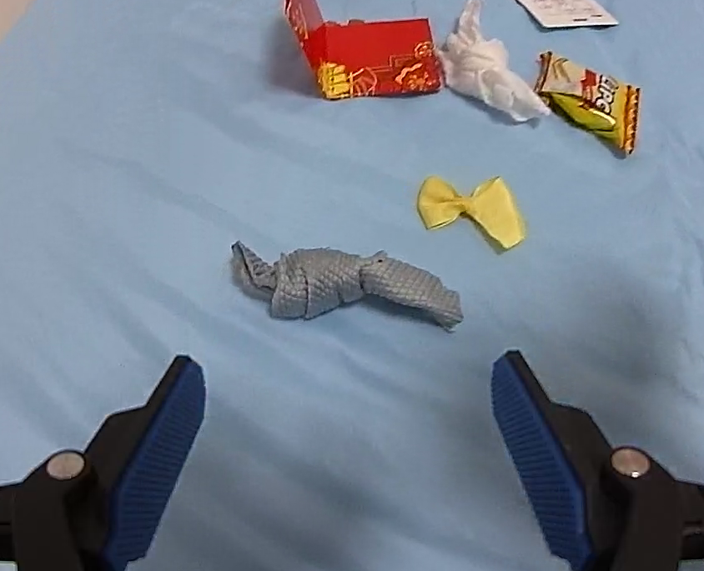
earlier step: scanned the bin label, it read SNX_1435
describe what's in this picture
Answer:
A gripper with blue-padded fingers is over a light blue cloth holding a knotted grey textured cloth, a yellow bow, a red folded card or packet, a twisted white tissue, a snack wrapper and part of a white printed item.
depth check: the point at (686, 497) beyond the point at (483, 257)?
Answer:
No
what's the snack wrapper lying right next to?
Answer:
the twisted white tissue
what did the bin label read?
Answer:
The bin label read SNX_1435.
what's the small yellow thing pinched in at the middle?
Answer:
It's a yellow ribbon bow.
How far is the point at (483, 257) to the bed at (11, 235)? A rough figure will do.
Answer:
0.34 m
